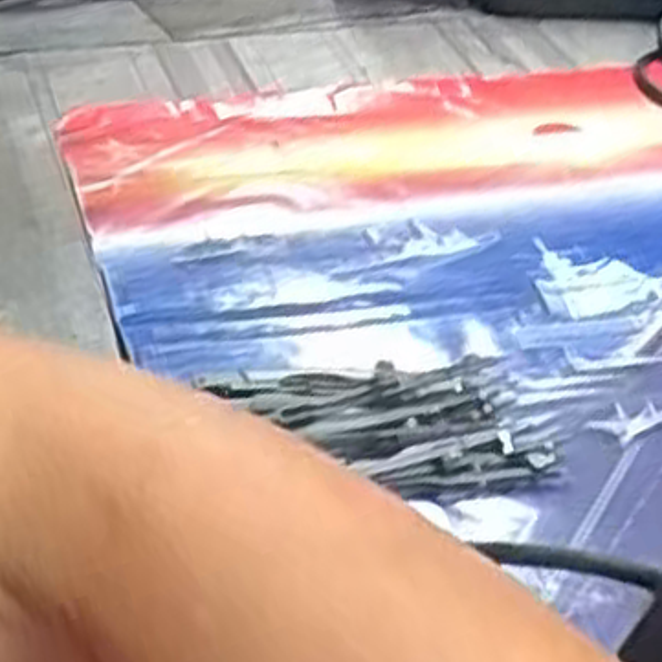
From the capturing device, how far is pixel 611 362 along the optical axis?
52.7 centimetres

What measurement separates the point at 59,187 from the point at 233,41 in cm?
17.2

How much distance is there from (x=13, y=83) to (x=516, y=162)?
0.26m

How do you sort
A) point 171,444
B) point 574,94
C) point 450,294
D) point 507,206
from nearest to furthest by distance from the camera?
point 171,444, point 450,294, point 507,206, point 574,94

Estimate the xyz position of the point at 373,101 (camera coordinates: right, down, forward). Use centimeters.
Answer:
(2.2, -11.9, 66.6)

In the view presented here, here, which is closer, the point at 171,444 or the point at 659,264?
the point at 171,444

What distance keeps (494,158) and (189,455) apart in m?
0.43

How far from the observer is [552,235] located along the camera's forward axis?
59.3cm

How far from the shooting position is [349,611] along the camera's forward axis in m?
0.23

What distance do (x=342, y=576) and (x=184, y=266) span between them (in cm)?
32.6

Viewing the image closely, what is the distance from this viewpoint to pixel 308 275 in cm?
55.1

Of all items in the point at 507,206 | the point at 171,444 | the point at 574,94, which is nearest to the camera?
the point at 171,444

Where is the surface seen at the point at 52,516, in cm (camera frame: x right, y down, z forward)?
(-4.9, 3.2, 23.0)

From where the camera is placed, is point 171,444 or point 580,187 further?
point 580,187

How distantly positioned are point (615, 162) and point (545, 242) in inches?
3.36

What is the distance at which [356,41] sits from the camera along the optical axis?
0.72 metres

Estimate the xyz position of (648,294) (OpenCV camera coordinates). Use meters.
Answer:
(0.136, -0.016, 0.561)

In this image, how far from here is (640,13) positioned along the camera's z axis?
752 millimetres

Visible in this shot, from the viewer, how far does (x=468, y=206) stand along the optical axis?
0.60 meters

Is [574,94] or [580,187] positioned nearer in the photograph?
[580,187]

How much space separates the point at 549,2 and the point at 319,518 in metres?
0.58

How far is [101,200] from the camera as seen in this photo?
57.8 cm

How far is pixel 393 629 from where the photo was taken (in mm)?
229
